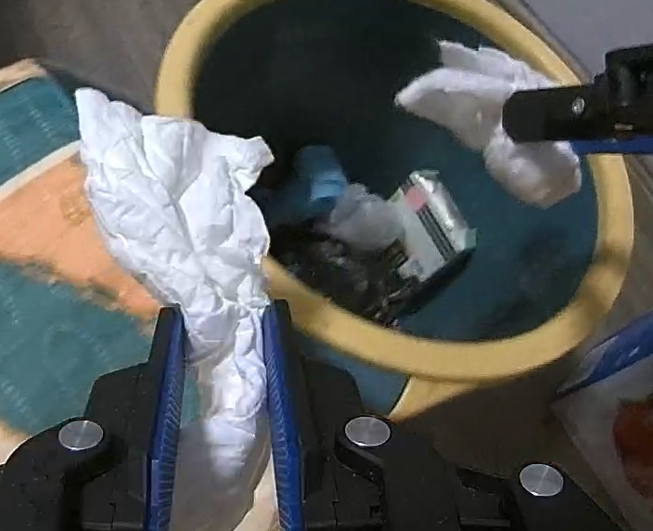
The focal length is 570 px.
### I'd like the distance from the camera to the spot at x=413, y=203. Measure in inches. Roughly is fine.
about 17 in

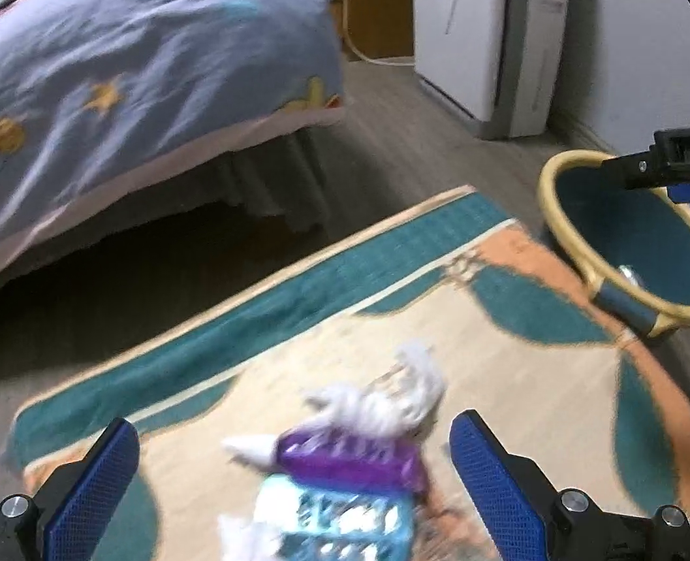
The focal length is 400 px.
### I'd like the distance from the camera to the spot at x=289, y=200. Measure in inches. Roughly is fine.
about 23 in

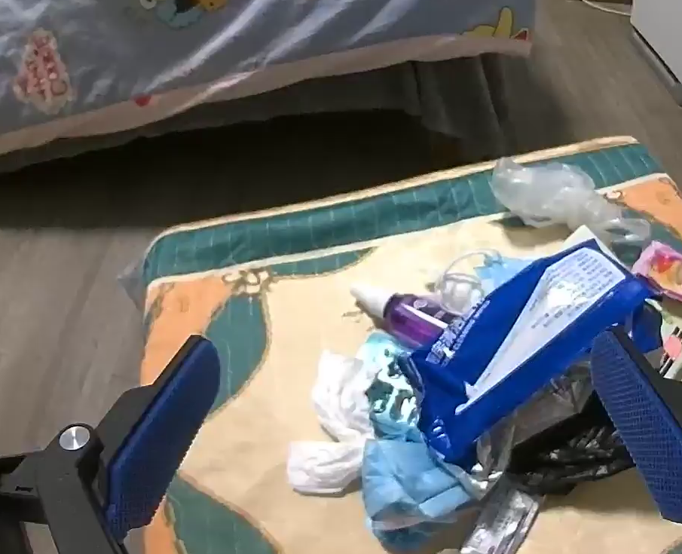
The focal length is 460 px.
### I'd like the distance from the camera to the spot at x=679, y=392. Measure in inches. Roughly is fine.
about 3 in

